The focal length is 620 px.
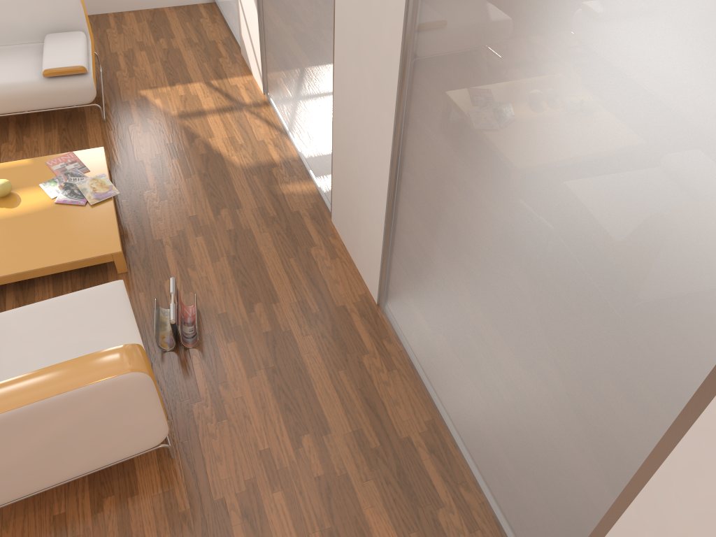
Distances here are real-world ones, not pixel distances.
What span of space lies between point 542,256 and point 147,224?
8.29ft

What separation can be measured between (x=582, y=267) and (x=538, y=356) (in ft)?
1.32

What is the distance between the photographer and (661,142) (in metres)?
1.24

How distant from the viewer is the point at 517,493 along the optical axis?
7.24 ft

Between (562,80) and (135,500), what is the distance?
2.13 meters

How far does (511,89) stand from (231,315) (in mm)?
1905

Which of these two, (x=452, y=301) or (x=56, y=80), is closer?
(x=452, y=301)

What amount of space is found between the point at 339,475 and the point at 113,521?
0.88 m

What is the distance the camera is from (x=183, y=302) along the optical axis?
3.15 meters

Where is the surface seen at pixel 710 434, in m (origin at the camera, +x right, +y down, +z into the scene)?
(0.72, 0.34, 1.27)

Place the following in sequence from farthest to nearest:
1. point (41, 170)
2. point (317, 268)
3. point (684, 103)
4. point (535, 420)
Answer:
point (41, 170)
point (317, 268)
point (535, 420)
point (684, 103)

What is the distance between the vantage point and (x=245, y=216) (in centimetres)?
365

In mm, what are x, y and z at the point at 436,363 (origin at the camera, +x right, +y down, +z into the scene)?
(337, 408, 2653)

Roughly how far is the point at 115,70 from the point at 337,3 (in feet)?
9.14

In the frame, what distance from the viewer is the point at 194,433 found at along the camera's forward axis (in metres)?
2.62

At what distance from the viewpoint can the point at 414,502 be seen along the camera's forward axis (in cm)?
245

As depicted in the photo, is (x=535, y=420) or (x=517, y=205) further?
(x=535, y=420)

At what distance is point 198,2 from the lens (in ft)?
19.0

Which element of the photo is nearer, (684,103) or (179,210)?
(684,103)

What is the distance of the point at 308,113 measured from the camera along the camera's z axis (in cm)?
368

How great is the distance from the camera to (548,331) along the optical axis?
1.78 meters

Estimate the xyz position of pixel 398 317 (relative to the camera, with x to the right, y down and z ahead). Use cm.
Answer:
(19, 24, 299)

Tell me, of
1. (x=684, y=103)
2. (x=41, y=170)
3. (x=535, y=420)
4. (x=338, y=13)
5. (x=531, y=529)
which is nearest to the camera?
(x=684, y=103)
